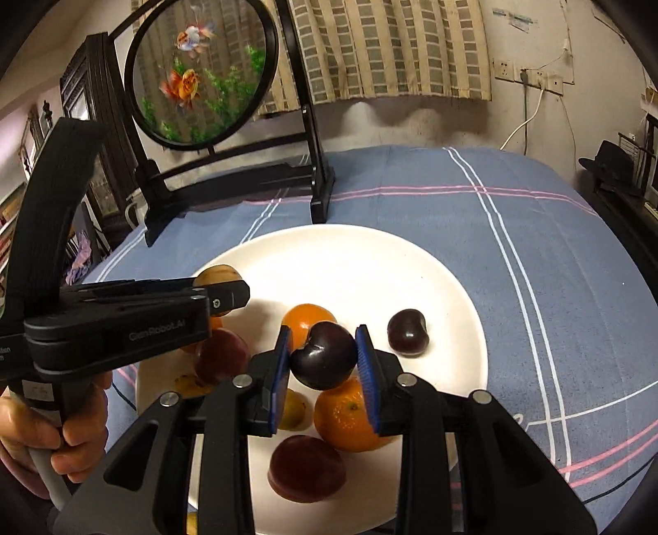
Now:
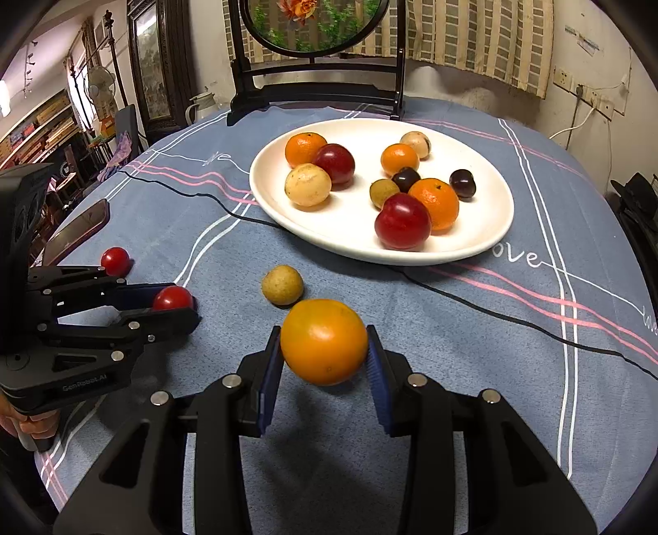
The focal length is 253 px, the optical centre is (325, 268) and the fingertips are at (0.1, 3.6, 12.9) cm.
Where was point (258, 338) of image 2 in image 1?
out of view
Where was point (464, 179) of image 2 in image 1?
[409, 332]
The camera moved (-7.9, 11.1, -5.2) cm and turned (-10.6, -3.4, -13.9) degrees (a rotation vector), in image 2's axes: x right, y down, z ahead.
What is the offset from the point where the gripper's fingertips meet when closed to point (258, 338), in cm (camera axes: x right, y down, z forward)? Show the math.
In image 1: out of view, so can't triangulate
Depth ≈ 15.0 cm
Right of the camera ≈ -4.2 cm
Down from the camera ≈ 4.4 cm
From the fingertips = (right, down, depth) - fingertips = (-4.2, 4.4, 15.0) - (0.1, 3.6, 12.9) = (-4.3, 0.8, 2.1) cm
Between the fingers? no
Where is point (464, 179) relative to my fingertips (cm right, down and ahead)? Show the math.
In image 1: (409, 332)
Lens distortion: too large to triangulate
Depth ≈ 20.6 cm
Right of the camera ≈ 13.2 cm
Down from the camera ≈ -8.5 cm
From the fingertips = (right, down, depth) - fingertips = (13.2, -8.5, 20.6) - (0.1, 3.6, 12.9) = (13.1, -12.1, 7.7) cm
Between the fingers? no
